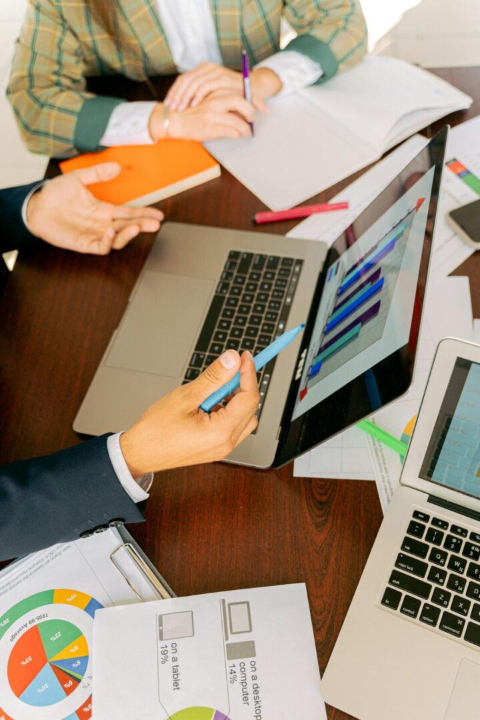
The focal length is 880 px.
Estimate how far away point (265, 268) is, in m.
1.009
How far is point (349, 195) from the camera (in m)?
1.063
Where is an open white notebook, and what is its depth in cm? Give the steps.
Pixel: (336, 128)
Opposite edges: (233, 173), (442, 81)
Apparent span = √((442 - 233)² + (173 - 81)²) = 228 px
Physical span ≈ 29.1 cm
Distance from the camera = focal length · physical span / apparent span = 880 · 29.1 / 228 = 112.3 cm
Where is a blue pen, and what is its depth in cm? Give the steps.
Pixel: (257, 367)
Opposite edges: (201, 409), (305, 323)
Apparent span = √((305 - 201)² + (409 - 323)²) = 135 px
Physical span ≈ 12.6 cm
Distance from the camera = focal length · physical span / apparent span = 880 · 12.6 / 135 = 82.1 cm
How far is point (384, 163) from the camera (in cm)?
108.3
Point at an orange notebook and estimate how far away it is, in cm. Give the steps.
Pixel: (149, 170)
Opposite edges: (63, 171), (219, 165)
Apparent span = √((219 - 63)² + (171 - 165)²) = 156 px
Physical span ≈ 20.0 cm
Distance from the camera = focal length · physical span / apparent span = 880 · 20.0 / 156 = 112.8 cm
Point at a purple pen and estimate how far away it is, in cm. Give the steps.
Pixel: (247, 81)
Opposite edges: (243, 48), (252, 136)
Apparent span = √((252 - 243)² + (136 - 48)²) = 88 px
Physical span ≈ 11.3 cm
Distance from the camera = focal length · physical span / apparent span = 880 · 11.3 / 88 = 113.0 cm
